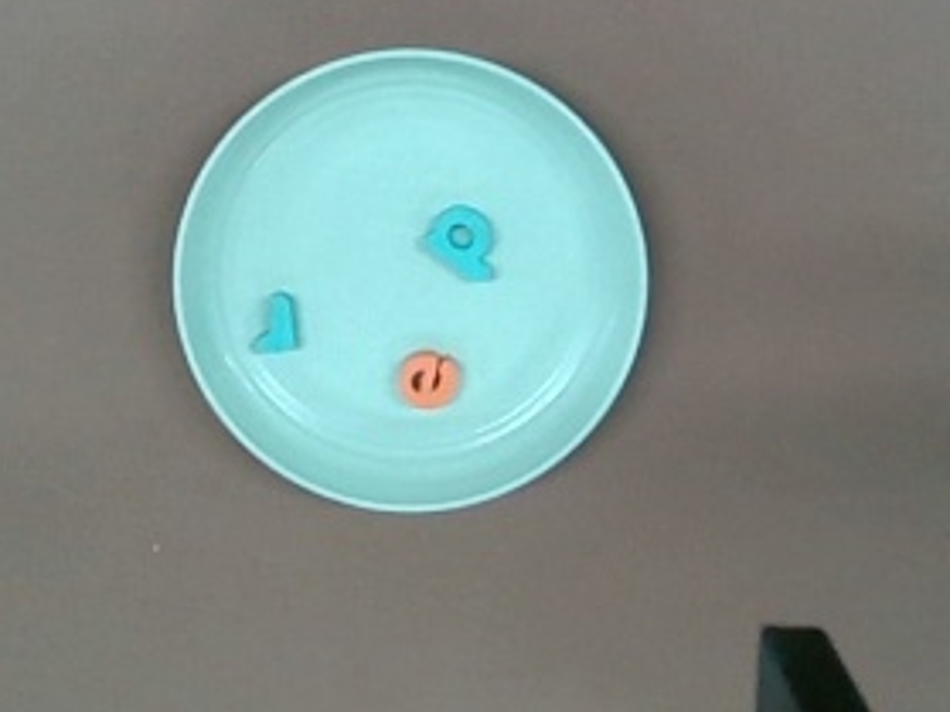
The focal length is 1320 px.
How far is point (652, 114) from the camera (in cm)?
56.6
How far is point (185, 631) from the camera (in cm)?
60.2
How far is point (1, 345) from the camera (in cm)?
58.3
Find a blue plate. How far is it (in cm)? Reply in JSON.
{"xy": [410, 257], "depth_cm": 57.0}
